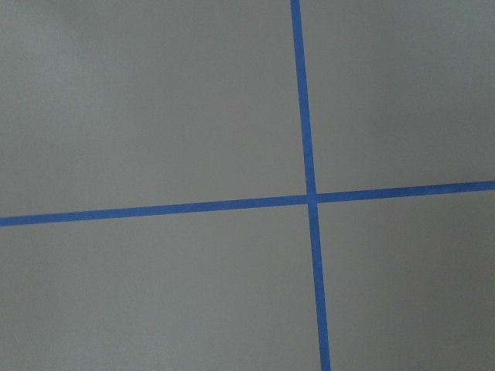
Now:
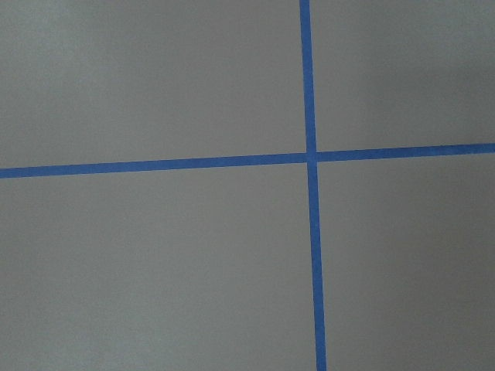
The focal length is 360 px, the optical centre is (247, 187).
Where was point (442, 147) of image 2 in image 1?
[438, 186]
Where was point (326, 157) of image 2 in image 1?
[325, 198]
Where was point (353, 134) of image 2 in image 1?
[352, 176]
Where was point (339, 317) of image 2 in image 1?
[343, 352]
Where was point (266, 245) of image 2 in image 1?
[270, 283]
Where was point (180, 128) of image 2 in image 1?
[186, 174]
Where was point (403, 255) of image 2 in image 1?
[403, 291]
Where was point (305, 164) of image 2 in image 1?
[305, 205]
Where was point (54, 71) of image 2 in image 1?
[68, 123]
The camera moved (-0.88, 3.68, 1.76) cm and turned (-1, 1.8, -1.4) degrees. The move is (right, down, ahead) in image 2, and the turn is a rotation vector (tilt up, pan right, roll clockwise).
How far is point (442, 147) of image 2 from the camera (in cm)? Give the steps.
Same point in image 1: (438, 186)
Lens distortion: small
Corrected for the turn = (438, 186) rotated by (1, -1.8, 1.4) degrees = (424, 184)
Parallax in y = 184 - 147 = 37 px
Pixels from centre = 184 - 187 = -3 px
Depth = (focal length · move down - pixels from centre · move ahead) / parallax = (360 · 3.68 - (-3) · 1.76) / 37 = (1324.8 - (-5.28)) / 37 = 1330.08 / 37 = 35.9 cm
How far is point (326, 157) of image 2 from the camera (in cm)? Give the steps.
Same point in image 1: (325, 198)
Lens distortion: small
Corrected for the turn = (325, 198) rotated by (1, -1.8, 1.4) degrees = (313, 193)
Parallax in y = 193 - 157 = 36 px
Pixels from centre = 193 - 187 = 6 px
Depth = (focal length · move down - pixels from centre · move ahead) / parallax = (360 · 3.68 - 6 · 1.76) / 36 = (1324.8 - 10.56) / 36 = 1314.24 / 36 = 36.5 cm
